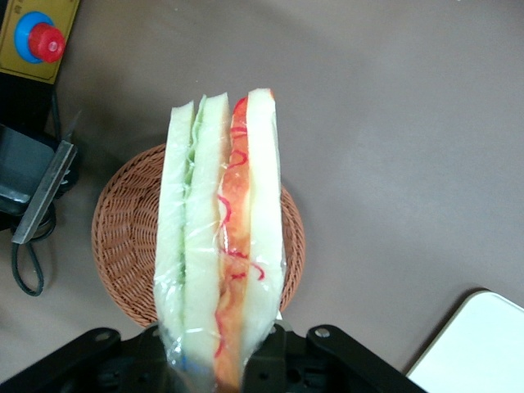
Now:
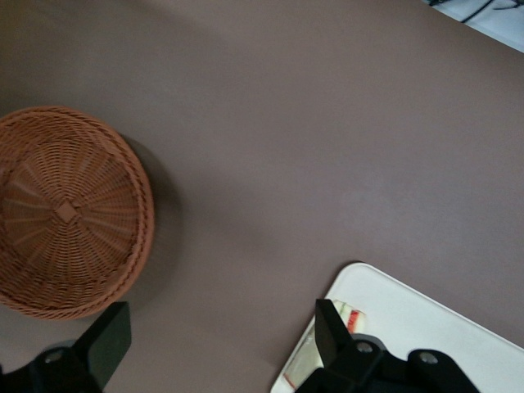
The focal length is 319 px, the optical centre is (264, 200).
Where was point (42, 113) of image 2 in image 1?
hidden
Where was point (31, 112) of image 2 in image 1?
hidden
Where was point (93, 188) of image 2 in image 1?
hidden
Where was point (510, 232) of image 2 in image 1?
out of view
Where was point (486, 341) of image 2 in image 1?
out of view
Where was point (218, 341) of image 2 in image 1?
hidden
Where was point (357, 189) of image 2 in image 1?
[493, 222]
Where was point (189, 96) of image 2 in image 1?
[331, 124]
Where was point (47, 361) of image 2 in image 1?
on the gripper
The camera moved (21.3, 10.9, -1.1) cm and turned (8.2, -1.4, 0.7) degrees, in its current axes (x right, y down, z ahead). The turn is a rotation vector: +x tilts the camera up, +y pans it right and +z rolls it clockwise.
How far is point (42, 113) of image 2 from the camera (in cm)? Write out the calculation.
Same point in image 1: hidden, so can't triangulate
Depth: about 42.0 cm
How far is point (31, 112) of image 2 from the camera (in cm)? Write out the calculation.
Same point in image 1: hidden, so can't triangulate
Depth: about 42.1 cm
